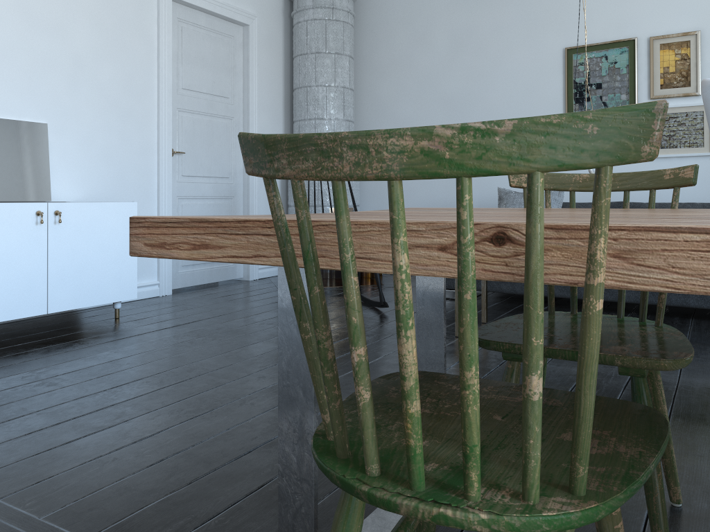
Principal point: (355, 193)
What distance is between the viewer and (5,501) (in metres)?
1.50

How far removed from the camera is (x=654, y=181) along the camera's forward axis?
1531 millimetres

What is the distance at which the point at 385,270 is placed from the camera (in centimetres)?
72

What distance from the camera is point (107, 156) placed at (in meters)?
4.33

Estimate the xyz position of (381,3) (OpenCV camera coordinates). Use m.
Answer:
(0.26, -1.90, 6.13)

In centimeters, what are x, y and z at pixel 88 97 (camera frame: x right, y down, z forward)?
(-184, -66, 421)

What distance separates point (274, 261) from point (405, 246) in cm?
27

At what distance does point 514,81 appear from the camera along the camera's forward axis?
17.8 ft

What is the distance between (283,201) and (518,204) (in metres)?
2.38

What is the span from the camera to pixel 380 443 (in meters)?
0.75

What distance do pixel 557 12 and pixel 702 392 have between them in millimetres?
3738

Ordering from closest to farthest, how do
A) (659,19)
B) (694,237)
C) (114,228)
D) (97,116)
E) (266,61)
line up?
(694,237)
(114,228)
(97,116)
(659,19)
(266,61)

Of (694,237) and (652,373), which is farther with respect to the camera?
(652,373)

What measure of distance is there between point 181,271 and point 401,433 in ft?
14.7

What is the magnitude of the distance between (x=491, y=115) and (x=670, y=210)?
4.24 metres

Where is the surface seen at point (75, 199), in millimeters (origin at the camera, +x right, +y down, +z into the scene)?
(-1884, 40, 4112)

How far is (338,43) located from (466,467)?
550 centimetres

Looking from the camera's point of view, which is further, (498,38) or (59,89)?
(498,38)

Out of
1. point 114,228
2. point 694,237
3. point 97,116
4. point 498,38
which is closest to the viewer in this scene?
point 694,237

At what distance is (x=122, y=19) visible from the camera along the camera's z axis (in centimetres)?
445

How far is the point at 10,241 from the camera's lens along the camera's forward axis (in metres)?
3.17

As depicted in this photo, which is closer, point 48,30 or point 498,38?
point 48,30

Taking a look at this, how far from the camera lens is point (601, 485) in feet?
2.10
